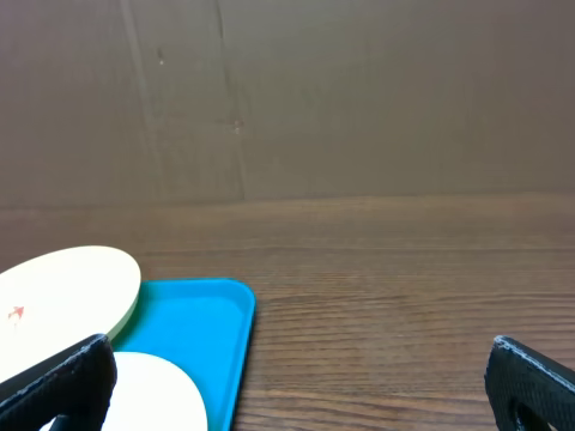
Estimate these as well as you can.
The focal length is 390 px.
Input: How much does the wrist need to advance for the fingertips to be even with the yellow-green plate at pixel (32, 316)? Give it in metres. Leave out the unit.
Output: 0.240
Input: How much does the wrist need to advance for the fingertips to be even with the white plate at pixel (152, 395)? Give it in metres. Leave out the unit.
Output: 0.138
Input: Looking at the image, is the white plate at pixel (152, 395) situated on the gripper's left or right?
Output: left
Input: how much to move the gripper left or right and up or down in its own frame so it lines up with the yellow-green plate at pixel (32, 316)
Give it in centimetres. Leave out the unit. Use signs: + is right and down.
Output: -27.3, 18.7
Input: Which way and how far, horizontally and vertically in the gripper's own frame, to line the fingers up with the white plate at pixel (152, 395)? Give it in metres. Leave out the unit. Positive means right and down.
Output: -0.112, 0.177
